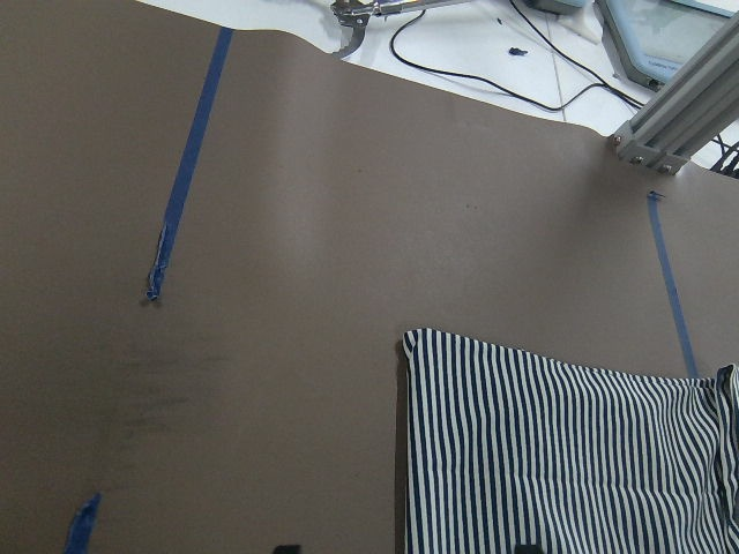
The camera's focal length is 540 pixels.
> Between the spot at [358, 334] and the spot at [707, 354], what's closest to the camera?
The spot at [358, 334].
> Between the spot at [58, 474] and the spot at [618, 332], what's closest to the camera?
The spot at [58, 474].
> Between the spot at [159, 27] and the spot at [430, 498], what's closest to the camera?
The spot at [430, 498].
